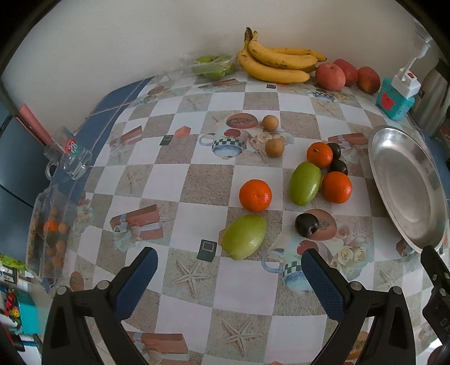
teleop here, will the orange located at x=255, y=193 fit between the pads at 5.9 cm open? yes
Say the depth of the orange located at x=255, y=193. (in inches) 7.1 in
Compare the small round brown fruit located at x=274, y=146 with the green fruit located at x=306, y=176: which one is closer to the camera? the green fruit
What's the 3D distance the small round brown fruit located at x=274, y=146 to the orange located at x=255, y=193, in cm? 7.8 cm
